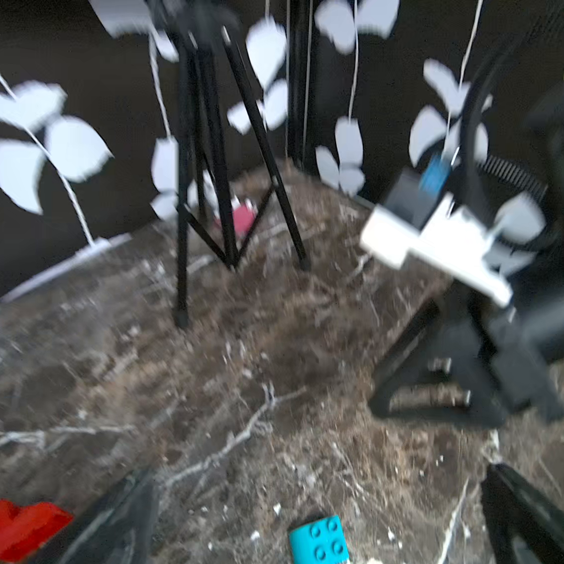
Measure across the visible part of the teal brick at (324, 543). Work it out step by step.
Actual size ≈ 4.9 cm
Edge pixels: (292, 552), (345, 538)
Apparent size = √((345 - 292)² + (552 - 538)²) = 55 px
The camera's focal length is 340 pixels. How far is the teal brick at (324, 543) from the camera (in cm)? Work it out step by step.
Distance from the camera = focal length × actual size / apparent size = 340 × 4.9 / 55 = 30.3 cm
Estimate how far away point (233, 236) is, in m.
0.484
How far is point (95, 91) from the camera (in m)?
0.454
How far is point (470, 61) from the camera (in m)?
0.507
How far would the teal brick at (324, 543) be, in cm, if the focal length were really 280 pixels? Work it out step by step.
Distance from the camera = focal length × actual size / apparent size = 280 × 4.9 / 55 = 24.9 cm
